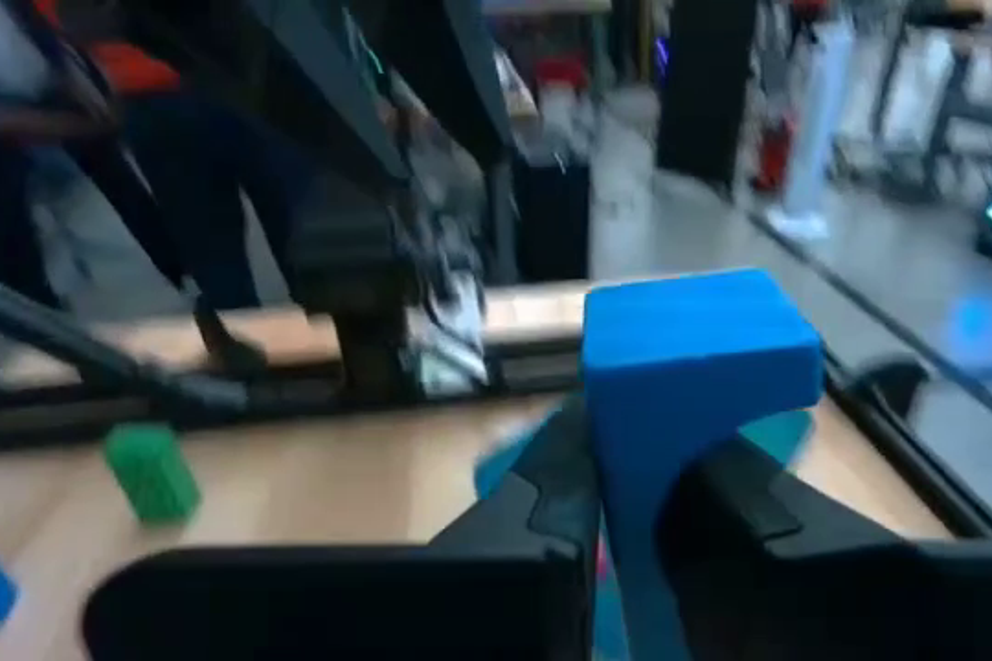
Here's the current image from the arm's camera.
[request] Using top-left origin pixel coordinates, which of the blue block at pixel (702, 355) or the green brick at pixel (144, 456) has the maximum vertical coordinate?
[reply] The green brick.
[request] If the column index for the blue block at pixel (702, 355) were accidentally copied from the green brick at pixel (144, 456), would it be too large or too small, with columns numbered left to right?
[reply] Too small.
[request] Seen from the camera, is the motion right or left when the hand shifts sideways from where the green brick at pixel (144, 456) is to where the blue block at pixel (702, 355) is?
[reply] Right.
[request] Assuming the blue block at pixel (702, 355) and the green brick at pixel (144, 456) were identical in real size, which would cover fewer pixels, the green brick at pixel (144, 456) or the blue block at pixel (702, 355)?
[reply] The green brick.
